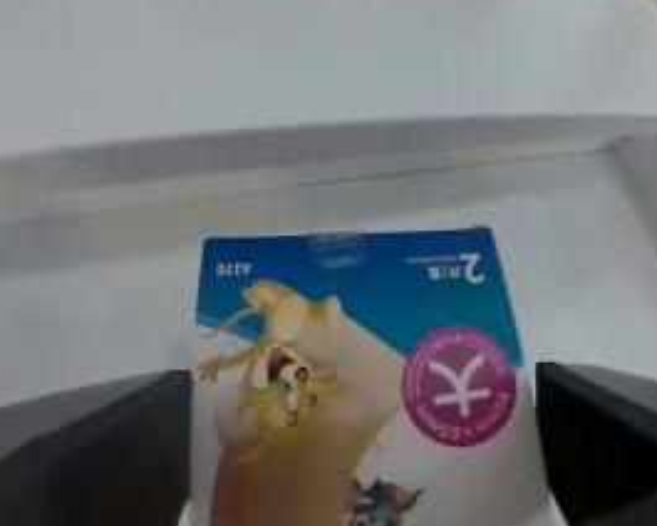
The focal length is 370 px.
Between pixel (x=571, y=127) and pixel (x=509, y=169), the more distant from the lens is pixel (x=509, y=169).
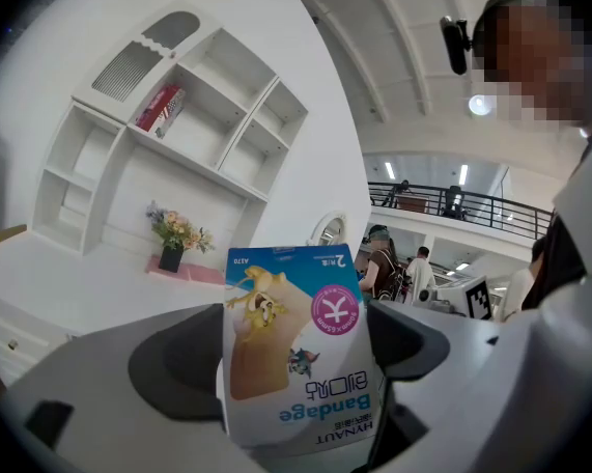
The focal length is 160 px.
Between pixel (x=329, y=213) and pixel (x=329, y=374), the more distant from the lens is pixel (x=329, y=213).
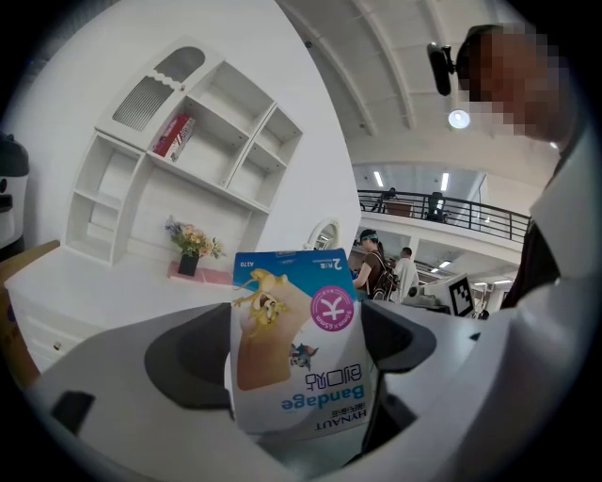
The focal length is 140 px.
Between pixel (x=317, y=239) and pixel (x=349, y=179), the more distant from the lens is pixel (x=349, y=179).
